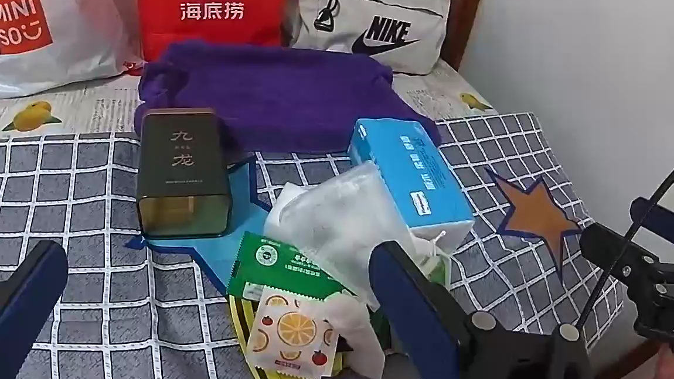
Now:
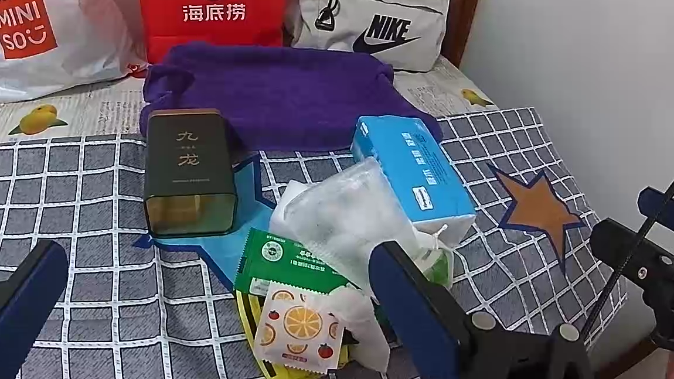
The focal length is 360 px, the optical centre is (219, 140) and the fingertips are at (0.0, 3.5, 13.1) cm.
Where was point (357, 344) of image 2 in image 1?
[352, 352]
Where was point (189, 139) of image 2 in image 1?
[184, 139]
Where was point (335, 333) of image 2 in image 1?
[329, 340]
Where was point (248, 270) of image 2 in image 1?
[242, 274]
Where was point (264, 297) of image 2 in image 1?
[257, 302]
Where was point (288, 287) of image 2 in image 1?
[282, 292]
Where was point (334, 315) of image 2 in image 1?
[329, 322]
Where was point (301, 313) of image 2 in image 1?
[295, 319]
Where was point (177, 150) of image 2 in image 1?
[171, 150]
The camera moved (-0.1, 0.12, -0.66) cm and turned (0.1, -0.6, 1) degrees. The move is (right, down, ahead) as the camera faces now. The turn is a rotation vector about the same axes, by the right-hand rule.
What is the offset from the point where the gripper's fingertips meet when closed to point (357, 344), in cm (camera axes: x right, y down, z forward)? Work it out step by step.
Same point in image 1: (352, 352)
Lens distortion: too large to triangulate
Depth by eye ≈ 22.5 cm
Right of the camera ≈ 10.4 cm
Down from the camera ≈ 15.4 cm
Offset = (right, down, depth) - fingertips = (10.4, 15.4, 22.5) - (0.0, 3.5, 13.1) = (10.4, 11.9, 9.4) cm
Between the fingers? no
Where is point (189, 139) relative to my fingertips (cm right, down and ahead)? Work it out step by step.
Same point in image 1: (184, 139)
Lens distortion: small
With the camera's turn undone = (184, 139) rotated by (-0.1, 0.6, -1) degrees = (188, 140)
Parallax in x = 188 - 189 = -1 px, too small to triangulate
Depth by eye ≈ 34.5 cm
Right of the camera = (x - centre x) × depth / focal length = (189 - 219) × 34.5 / 360 = -2.9 cm
Down from the camera = (y - centre y) × depth / focal length = (139 - 140) × 34.5 / 360 = -0.1 cm
Offset = (right, down, depth) - fingertips = (-2.9, -0.1, 34.5) - (0.0, 3.5, 13.1) = (-2.9, -3.6, 21.4) cm
Between the fingers? no
